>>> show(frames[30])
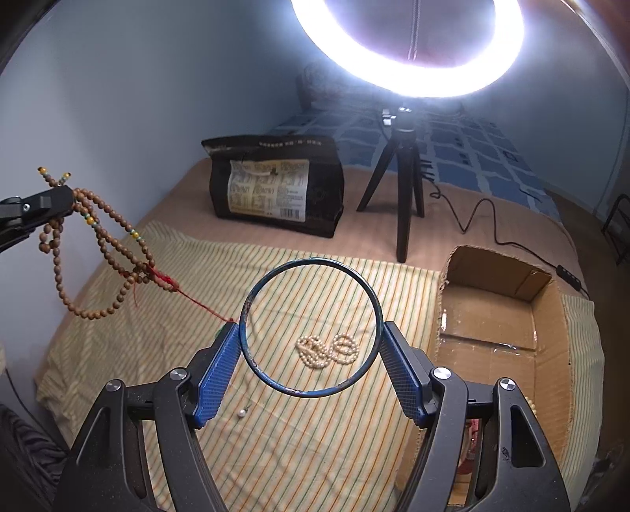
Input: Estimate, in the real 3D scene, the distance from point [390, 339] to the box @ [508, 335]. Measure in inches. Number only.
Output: 9.6
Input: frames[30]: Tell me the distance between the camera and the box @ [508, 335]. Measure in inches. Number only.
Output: 8.3
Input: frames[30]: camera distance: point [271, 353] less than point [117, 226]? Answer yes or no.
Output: yes
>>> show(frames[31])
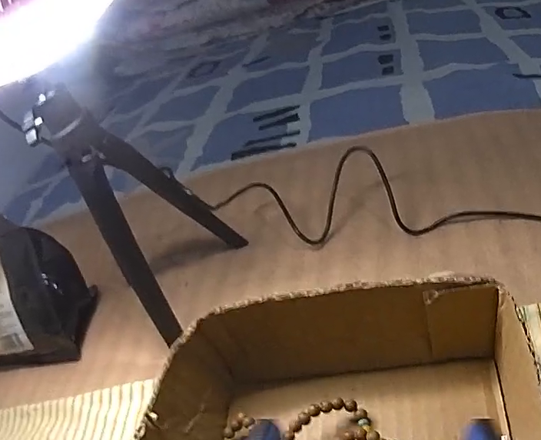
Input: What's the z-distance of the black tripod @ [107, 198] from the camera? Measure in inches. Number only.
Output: 11.7
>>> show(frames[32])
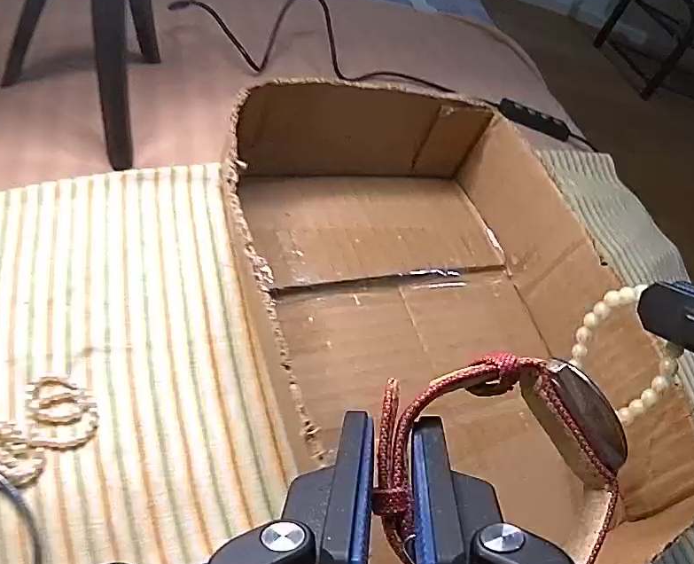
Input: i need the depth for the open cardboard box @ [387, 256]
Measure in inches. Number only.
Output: 11.5
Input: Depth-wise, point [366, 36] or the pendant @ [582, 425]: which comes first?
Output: pendant @ [582, 425]
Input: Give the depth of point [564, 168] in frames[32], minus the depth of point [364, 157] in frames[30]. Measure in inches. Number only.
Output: -5.8
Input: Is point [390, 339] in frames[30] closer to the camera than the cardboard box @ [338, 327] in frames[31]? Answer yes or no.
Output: yes
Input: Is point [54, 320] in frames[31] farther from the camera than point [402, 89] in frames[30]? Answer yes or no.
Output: yes
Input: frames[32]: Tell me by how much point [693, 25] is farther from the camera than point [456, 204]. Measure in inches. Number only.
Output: 38.7
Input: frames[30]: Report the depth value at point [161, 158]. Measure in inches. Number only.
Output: 19.0
